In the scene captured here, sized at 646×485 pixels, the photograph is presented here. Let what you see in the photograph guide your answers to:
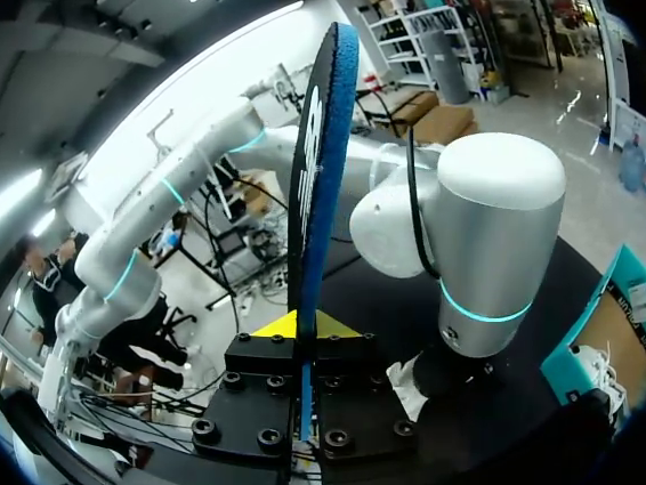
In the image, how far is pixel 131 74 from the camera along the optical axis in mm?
2547

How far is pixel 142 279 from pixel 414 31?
4394mm

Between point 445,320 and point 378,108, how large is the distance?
4270 mm

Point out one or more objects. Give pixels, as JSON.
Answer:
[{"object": "black insole", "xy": [320, 155]}]

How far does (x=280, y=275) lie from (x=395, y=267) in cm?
185.8

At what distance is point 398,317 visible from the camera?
564 millimetres

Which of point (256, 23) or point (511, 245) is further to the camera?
point (256, 23)

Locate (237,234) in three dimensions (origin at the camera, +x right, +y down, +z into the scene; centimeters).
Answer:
(-73.2, -6.4, 200.1)

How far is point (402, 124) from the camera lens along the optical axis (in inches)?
85.30

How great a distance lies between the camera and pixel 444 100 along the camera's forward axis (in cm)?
284.2

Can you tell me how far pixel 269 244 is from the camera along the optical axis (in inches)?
86.86

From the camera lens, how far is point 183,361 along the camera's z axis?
5.757 ft

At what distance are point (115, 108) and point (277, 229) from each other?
4.246 m

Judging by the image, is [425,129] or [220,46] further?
[220,46]

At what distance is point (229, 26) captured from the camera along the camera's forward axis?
277.0 cm

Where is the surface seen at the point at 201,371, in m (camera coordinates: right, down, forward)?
(-1.002, 1.120, 1.654)

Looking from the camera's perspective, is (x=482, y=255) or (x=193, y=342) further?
(x=193, y=342)

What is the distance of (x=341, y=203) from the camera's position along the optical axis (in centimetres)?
98.6
